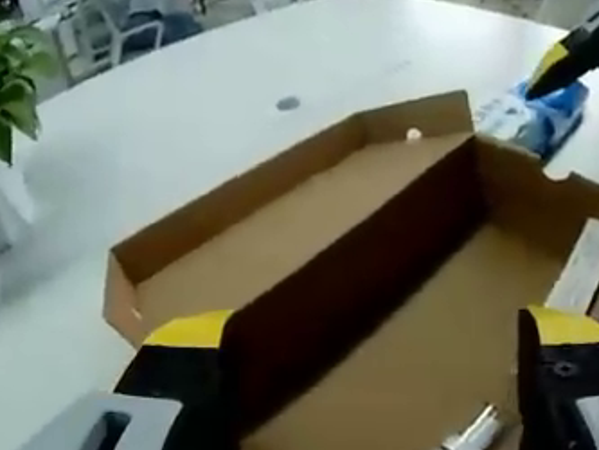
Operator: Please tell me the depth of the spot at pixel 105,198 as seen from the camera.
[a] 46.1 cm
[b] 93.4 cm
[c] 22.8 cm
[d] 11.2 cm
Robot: a
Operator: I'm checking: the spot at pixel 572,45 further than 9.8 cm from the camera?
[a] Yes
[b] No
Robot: a
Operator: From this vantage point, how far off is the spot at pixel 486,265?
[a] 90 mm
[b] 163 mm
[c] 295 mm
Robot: c
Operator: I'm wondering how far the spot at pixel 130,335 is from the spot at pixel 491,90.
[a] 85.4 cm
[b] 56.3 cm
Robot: b
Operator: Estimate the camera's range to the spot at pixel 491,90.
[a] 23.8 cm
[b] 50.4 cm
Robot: b
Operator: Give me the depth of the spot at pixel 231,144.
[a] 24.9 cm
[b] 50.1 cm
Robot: b
